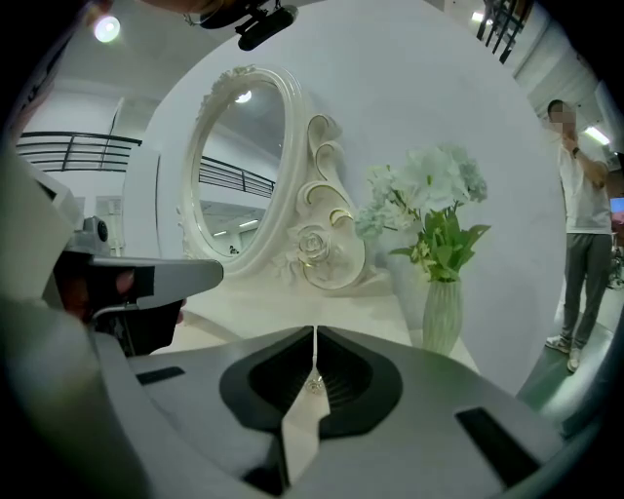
Q1. Tell me the distance from the viewpoint to the spot at x=316, y=176.
Options: 34.7 centimeters | 23.3 centimeters
A1. 23.3 centimeters

Q2. Would you say the spot at x=421, y=260 or the spot at x=192, y=225 is farther from the camera?
Options: the spot at x=421, y=260 | the spot at x=192, y=225
A2. the spot at x=192, y=225

Q3. Please estimate how far the spot at x=362, y=312 lies from the spot at x=316, y=176.
Options: 35.9 centimeters | 22.4 centimeters | 57.6 centimeters | 14.0 centimeters
A3. 22.4 centimeters

Q4. Is the spot at x=198, y=255 set back farther from the camera than the spot at x=362, y=312?
Options: No | Yes
A4. Yes

Q5. Depth estimate for the spot at x=346, y=288, please.
Options: 16.2 centimeters | 11.2 centimeters | 7.8 centimeters | 23.5 centimeters
A5. 23.5 centimeters

Q6. Is the spot at x=252, y=315 less than 10 centimeters from the camera?
Options: Yes | No
A6. No

Q7. what's the real distance the spot at x=198, y=255 to the spot at x=252, y=315
Options: 52.0 centimeters | 84.5 centimeters | 32.0 centimeters
A7. 32.0 centimeters

